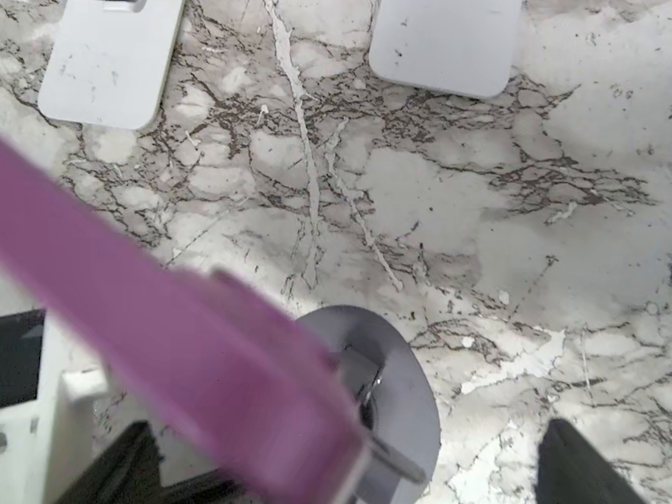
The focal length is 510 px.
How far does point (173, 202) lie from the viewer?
0.839 ft

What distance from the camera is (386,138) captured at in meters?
0.244

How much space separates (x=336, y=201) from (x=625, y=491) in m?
0.178

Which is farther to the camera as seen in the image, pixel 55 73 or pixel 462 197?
pixel 55 73

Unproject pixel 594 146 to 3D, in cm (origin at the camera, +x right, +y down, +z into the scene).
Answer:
(11.9, -4.6, 22.9)

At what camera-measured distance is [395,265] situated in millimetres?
237

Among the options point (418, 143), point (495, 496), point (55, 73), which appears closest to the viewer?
point (495, 496)

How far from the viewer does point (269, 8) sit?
0.260 m

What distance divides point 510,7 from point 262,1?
129mm

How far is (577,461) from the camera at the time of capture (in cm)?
8.7

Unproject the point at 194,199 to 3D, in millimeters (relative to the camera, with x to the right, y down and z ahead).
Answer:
(-70, -26, 254)

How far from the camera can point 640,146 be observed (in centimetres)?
22.6

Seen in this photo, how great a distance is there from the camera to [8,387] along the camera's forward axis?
0.190 meters

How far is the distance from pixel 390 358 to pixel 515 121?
0.117 m

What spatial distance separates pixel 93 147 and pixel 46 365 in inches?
4.66

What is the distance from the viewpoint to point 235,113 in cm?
25.6

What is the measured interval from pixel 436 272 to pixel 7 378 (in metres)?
0.169

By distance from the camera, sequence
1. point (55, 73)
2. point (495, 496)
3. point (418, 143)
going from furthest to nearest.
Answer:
point (55, 73) > point (418, 143) > point (495, 496)

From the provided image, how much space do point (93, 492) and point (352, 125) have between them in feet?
0.629

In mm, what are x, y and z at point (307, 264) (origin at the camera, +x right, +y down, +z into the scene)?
(-13, 4, 243)

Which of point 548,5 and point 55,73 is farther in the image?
point 55,73

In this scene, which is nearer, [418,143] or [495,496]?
[495,496]

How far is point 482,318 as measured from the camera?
228 mm
